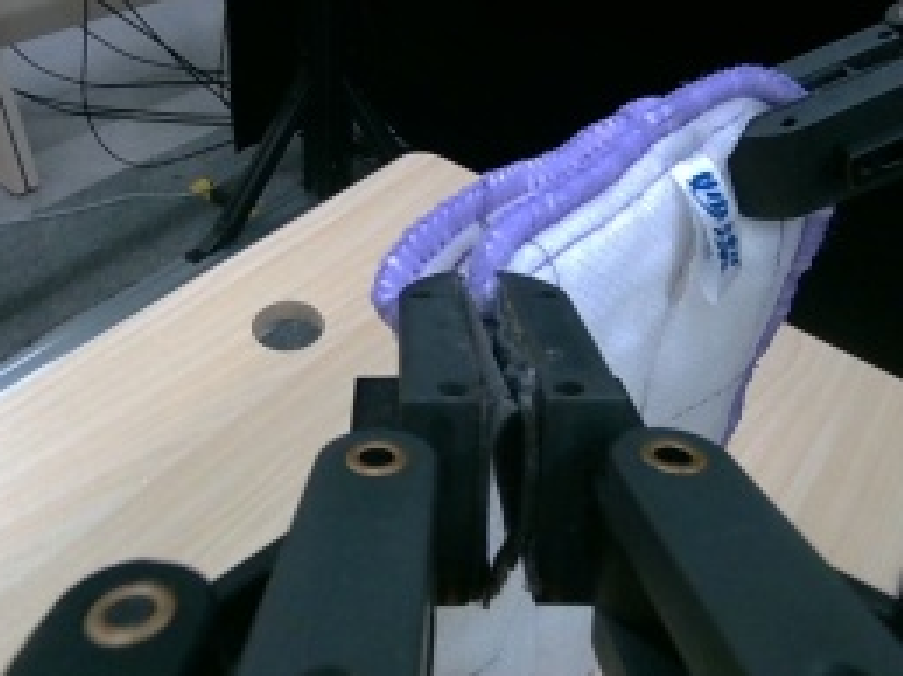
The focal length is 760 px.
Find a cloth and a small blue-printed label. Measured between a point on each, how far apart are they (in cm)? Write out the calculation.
Cloth: pixel (603, 218), depth ≈ 13.6 cm
Small blue-printed label: pixel (698, 176), depth ≈ 15.0 cm
Difference in the image plane ≈ 2.4 cm
Depth difference = 15.0 - 13.6 = 1.4 cm
Total distance = sqrt(difference in the image plane^2 + depth difference^2) = sqrt(2.4^2 + 1.4^2) = 2.8 cm
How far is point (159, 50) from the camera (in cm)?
208.3
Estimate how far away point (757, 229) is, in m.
0.156
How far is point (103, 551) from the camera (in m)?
0.389
